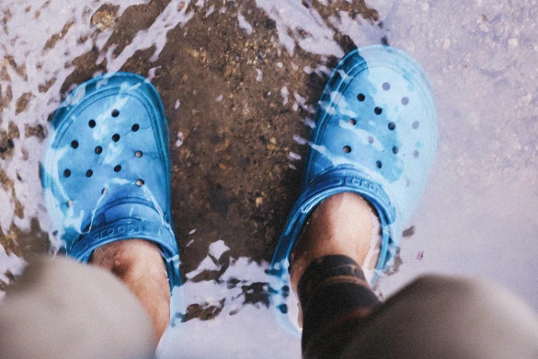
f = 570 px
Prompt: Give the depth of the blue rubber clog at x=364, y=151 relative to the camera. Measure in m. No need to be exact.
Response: About 0.55m from the camera.

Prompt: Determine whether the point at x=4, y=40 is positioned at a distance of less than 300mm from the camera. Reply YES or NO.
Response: NO.

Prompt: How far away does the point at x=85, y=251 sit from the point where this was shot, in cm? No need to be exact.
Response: The point at x=85, y=251 sits about 51cm away.

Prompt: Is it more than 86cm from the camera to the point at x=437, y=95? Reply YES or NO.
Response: NO.

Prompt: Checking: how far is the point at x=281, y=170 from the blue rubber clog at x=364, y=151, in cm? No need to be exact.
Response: ~8cm

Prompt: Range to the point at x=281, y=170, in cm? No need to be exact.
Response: The depth is 54cm.

